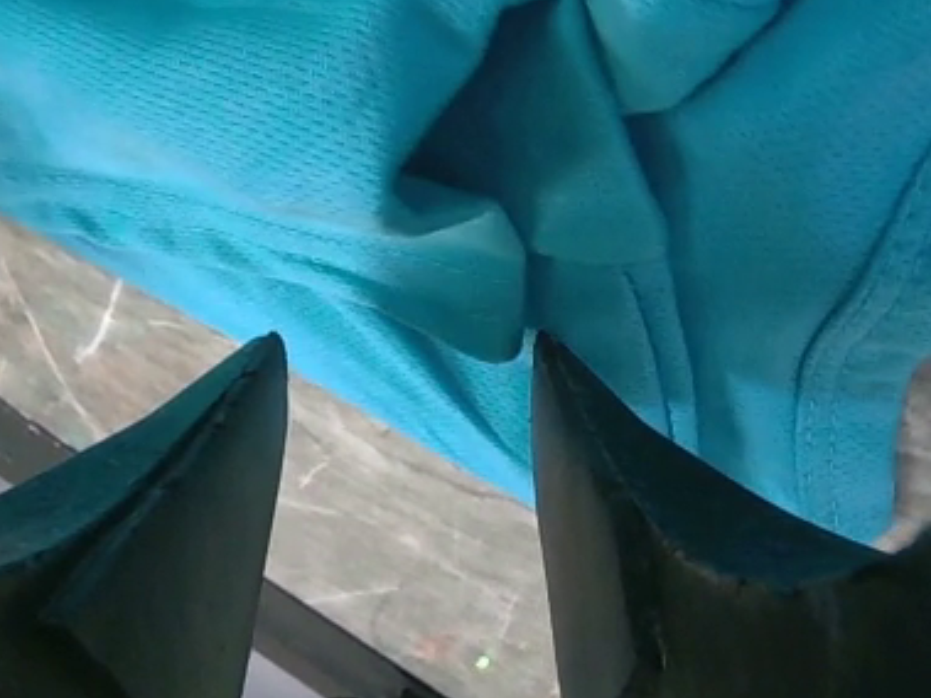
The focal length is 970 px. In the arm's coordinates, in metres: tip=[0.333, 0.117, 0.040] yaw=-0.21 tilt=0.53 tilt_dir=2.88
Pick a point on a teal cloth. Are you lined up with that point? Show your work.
Teal cloth: pixel (372, 47)
Spot straight below the gripper: (426, 330)
Offset right in the image ≈ -0.002 m
Offset up in the image ≈ 0.060 m
Image right, in the arm's axes = (cos(yaw), sin(yaw)) = (cos(-0.21), sin(-0.21)) = (0.978, -0.208)
Image up, in the arm's axes = (-sin(yaw), cos(yaw)) = (0.208, 0.978)
Move = offset right × image right + offset up × image up = -0.002 × (0.978, -0.208) + 0.060 × (0.208, 0.978) = (0.011, 0.059) m
Target = tip + move = (0.333, 0.117) + (0.011, 0.059) = (0.344, 0.176) m
Length of the move = √(0.011² + 0.059²) = 0.060 m
Lined up (within 0.02 m)? 0.060 ≥ 0.02, so no
